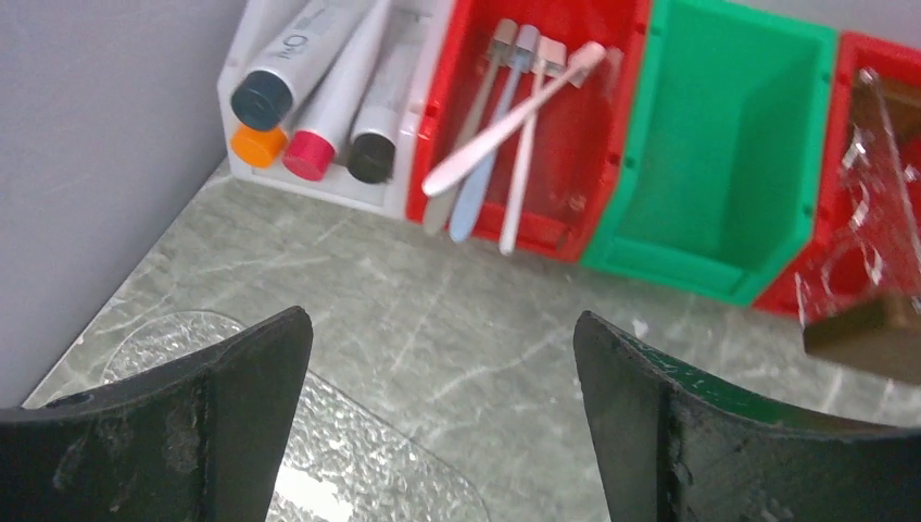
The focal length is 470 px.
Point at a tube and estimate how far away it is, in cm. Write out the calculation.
Location: (289, 65)
Edges: (277, 37), (322, 76)
Apparent span = sqrt((322 - 277)^2 + (76 - 37)^2) = 60 px
Physical span ≈ 3.3 cm
Distance = focal length * physical span / apparent span = 470 * 3.3 / 60 = 25.9 cm
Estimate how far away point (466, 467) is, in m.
0.322
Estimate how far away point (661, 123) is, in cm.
36.3
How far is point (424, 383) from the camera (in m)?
0.329
